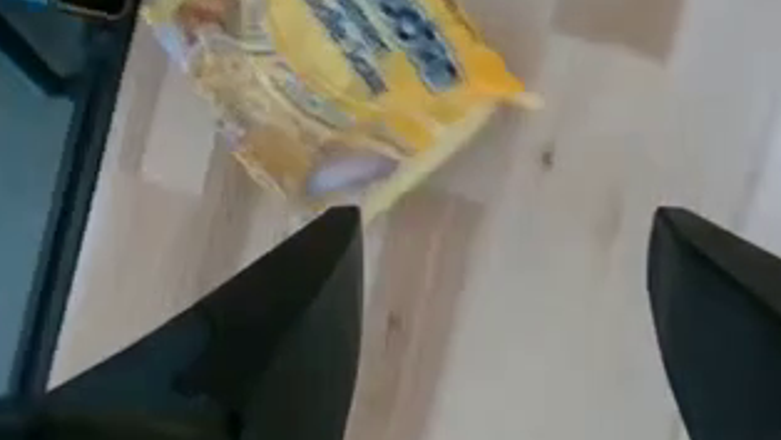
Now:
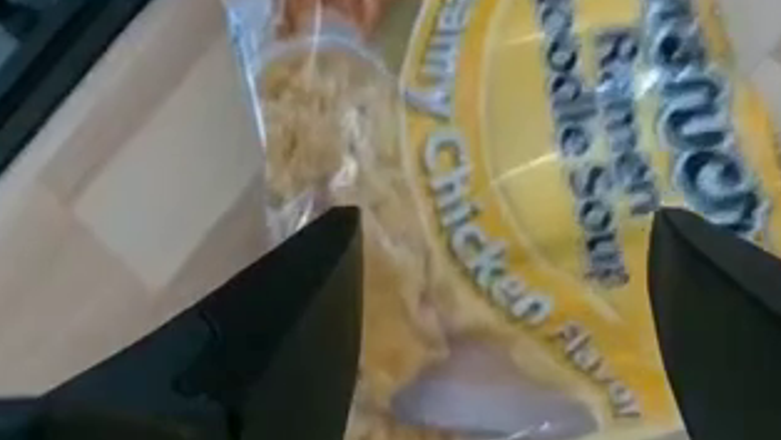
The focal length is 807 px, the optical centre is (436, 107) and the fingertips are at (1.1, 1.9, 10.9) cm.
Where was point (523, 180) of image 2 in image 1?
[321, 62]
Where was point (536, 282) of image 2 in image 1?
[347, 108]
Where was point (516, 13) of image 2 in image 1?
out of view
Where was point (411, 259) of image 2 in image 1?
[290, 125]
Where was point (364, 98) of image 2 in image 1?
[233, 59]
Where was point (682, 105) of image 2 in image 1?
out of view
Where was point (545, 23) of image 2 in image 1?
out of view
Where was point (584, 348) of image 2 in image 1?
[378, 129]
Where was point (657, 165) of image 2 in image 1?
[380, 29]
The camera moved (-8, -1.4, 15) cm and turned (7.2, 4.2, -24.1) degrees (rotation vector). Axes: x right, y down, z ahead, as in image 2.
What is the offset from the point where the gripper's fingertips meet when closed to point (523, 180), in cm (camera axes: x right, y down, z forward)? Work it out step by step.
In image 1: (321, 62)
Lens distortion: small
Corrected for the turn = (321, 62) rotated by (-7.2, -4.2, 24.1) degrees = (270, 105)
Parallax in x = 270 - 523 = -253 px
Pixels from centre = 270 - 436 = -166 px
Depth = (focal length * move right - pixels from centre * move ahead) / parallax = (807 * (-8) - (-166) * 15) / (-253) = (-6456 - (-2490)) / (-253) = -3966 / (-253) = 15.7 cm
Right of the camera = (x - centre x) * depth / focal length = (523 - 436) * 15.7 / 807 = 1.7 cm
Down from the camera = (y - centre y) * depth / focal length = (180 - 107) * 15.7 / 807 = 1.4 cm
Offset = (right, down, depth) - fingertips = (1.7, 1.4, 15.7) - (1.1, 1.9, 10.9) = (0.6, -0.5, 4.8) cm
Between the fingers? no
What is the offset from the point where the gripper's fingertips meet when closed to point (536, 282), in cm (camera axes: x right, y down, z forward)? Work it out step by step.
In image 1: (347, 108)
Lens distortion: small
Corrected for the turn = (347, 108) rotated by (-7.2, -4.2, 24.1) degrees = (274, 158)
Parallax in x = 274 - 536 = -262 px
Pixels from centre = 274 - 436 = -162 px
Depth = (focal length * move right - pixels from centre * move ahead) / parallax = (807 * (-8) - (-162) * 15) / (-262) = (-6456 - (-2430)) / (-262) = -4026 / (-262) = 15.4 cm
Right of the camera = (x - centre x) * depth / focal length = (536 - 436) * 15.4 / 807 = 1.9 cm
Down from the camera = (y - centre y) * depth / focal length = (282 - 107) * 15.4 / 807 = 3.3 cm
Offset = (right, down, depth) - fingertips = (1.9, 3.3, 15.4) - (1.1, 1.9, 10.9) = (0.8, 1.4, 4.5) cm
Between the fingers? no
